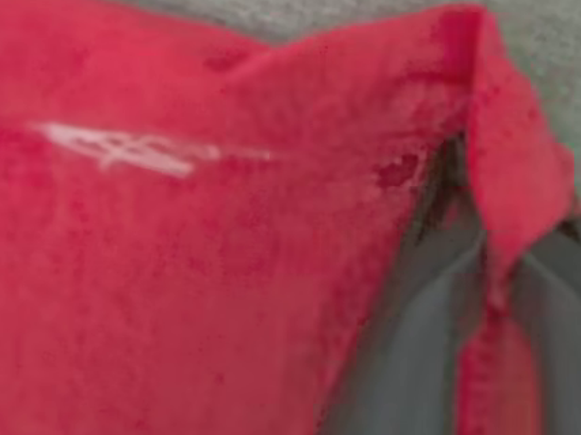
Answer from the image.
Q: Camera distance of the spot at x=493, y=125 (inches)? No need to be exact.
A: ~3 in
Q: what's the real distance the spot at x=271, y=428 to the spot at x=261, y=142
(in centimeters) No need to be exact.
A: ~4 cm
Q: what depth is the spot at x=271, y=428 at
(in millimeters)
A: ~100 mm
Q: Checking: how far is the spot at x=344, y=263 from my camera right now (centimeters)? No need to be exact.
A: ~9 cm
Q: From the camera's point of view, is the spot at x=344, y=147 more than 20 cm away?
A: no
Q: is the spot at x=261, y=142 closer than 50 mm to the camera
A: no
